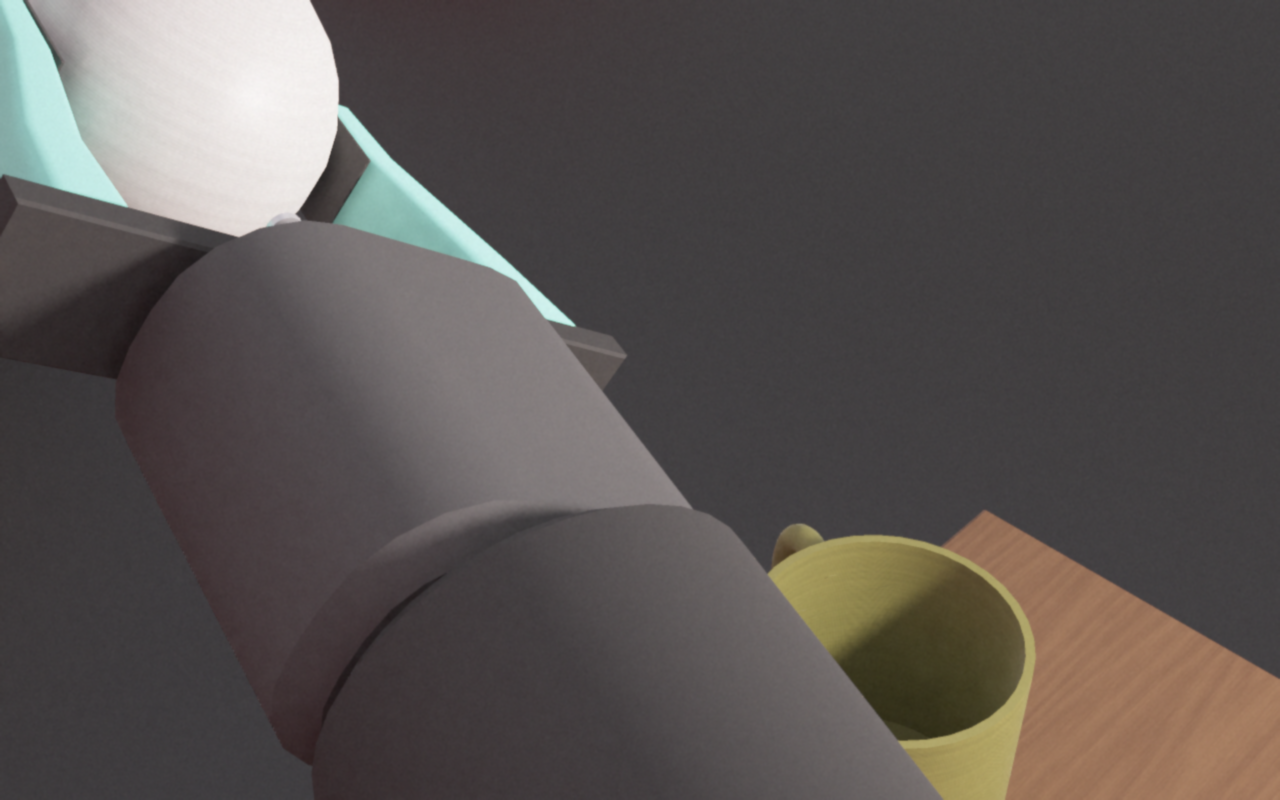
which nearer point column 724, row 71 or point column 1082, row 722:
point column 1082, row 722
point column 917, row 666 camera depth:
65.4 centimetres
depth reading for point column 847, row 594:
63.7 centimetres
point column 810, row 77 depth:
229.9 centimetres
